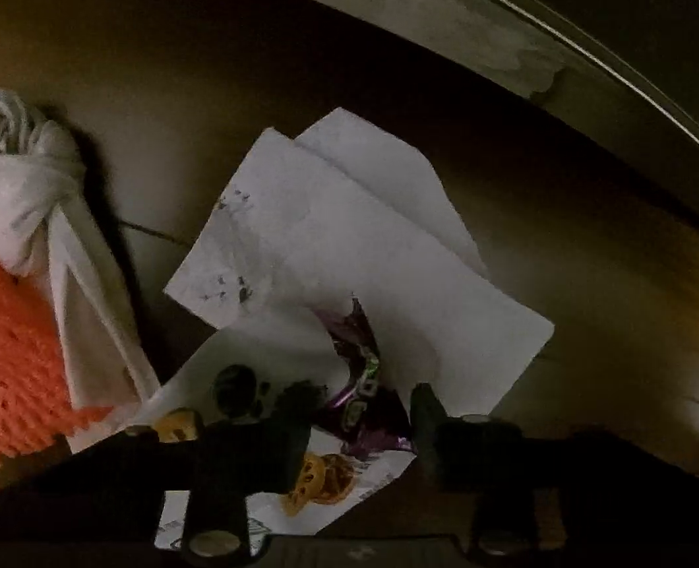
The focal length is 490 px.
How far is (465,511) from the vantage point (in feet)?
0.68

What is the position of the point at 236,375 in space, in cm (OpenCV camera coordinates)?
(-3.3, 2.7, 14.0)

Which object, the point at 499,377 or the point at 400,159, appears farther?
the point at 499,377

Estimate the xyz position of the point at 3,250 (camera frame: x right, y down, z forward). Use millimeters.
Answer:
(-106, -10, 125)

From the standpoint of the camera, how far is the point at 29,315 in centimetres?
13.8

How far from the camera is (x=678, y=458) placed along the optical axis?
24.1 centimetres

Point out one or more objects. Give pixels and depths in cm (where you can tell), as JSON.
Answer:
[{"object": "metal bed rail", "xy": [432, 6]}, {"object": "purple foil wrapper", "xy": [366, 369], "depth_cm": 13.8}, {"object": "snack packet", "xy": [323, 477], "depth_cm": 14.2}, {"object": "knotted white bag", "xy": [23, 190], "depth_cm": 11.9}]

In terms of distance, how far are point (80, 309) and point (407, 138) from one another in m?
0.12

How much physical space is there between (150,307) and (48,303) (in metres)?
0.04

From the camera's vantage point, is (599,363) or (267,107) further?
(599,363)

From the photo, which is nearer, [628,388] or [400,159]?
[400,159]

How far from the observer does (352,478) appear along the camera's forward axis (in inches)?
5.70

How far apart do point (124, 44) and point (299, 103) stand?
0.202ft

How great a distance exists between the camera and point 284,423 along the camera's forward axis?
105 millimetres

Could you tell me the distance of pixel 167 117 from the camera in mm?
143

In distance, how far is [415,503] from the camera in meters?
0.20

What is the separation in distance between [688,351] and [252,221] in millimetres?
225

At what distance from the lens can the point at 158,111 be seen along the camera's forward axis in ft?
0.47
